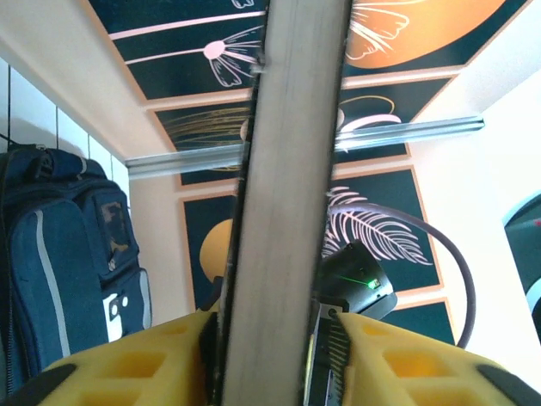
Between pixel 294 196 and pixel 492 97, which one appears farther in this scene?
pixel 492 97

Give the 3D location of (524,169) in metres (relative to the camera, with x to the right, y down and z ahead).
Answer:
(0.668, -0.089, 0.887)

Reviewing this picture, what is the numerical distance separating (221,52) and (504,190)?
32.06 inches

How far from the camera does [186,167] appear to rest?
0.87m

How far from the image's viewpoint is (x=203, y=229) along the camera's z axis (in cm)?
85.7

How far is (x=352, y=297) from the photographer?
0.939ft

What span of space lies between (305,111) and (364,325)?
2.03 inches

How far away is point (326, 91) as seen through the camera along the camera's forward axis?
6.7 cm

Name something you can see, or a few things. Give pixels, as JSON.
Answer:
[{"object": "bag", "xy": [57, 255]}]

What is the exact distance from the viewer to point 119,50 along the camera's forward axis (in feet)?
1.56

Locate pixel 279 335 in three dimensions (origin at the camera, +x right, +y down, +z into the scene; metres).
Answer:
(0.002, 0.026, 0.066)

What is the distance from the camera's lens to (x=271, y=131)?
2.63 inches

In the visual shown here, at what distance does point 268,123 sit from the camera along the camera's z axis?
0.219 ft

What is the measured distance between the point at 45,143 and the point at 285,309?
20.25 inches

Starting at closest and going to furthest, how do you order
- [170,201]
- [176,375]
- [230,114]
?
1. [176,375]
2. [230,114]
3. [170,201]

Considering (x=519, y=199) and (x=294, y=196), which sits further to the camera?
(x=519, y=199)

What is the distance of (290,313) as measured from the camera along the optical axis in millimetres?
66

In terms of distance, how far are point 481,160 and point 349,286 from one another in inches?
31.88
